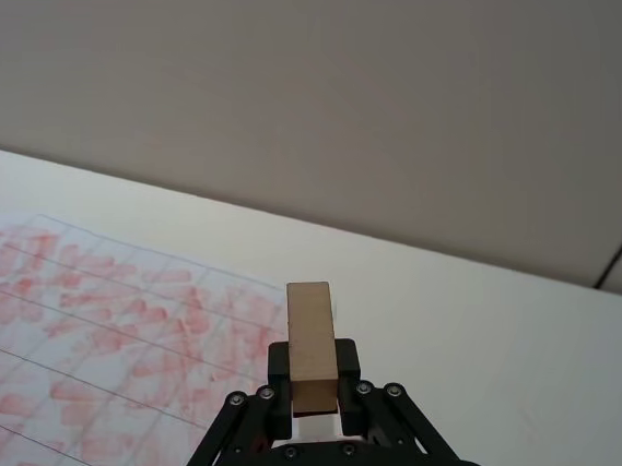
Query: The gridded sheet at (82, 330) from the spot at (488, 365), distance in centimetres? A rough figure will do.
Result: Roughly 27 centimeters.
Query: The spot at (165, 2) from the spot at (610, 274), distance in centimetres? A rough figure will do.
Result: Roughly 39 centimeters.
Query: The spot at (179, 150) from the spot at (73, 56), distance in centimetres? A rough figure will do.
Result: Roughly 12 centimeters.
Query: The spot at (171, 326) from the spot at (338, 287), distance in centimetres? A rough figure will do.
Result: Roughly 12 centimeters.
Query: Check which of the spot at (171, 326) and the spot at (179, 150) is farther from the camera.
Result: Probably the spot at (179, 150).
